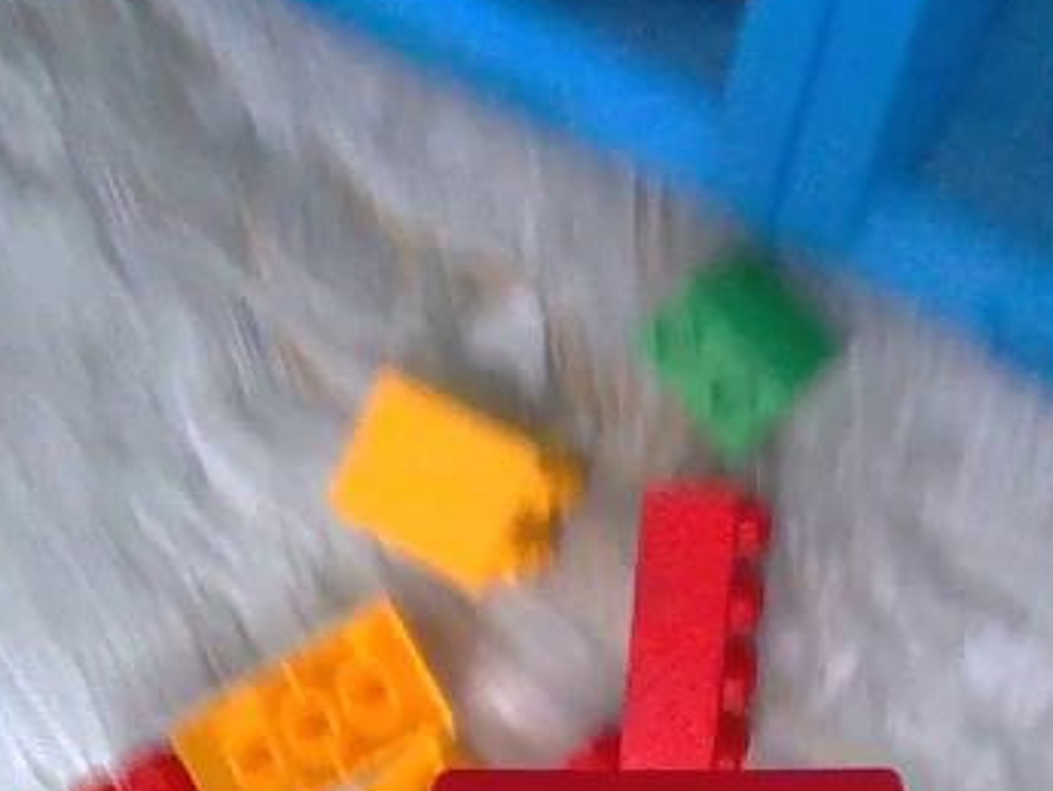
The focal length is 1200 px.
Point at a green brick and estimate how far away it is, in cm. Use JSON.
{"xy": [740, 343], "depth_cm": 23.3}
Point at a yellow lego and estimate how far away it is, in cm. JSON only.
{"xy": [459, 493], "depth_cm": 24.3}
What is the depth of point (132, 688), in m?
0.298
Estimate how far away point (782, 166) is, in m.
0.192
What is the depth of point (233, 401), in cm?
28.6
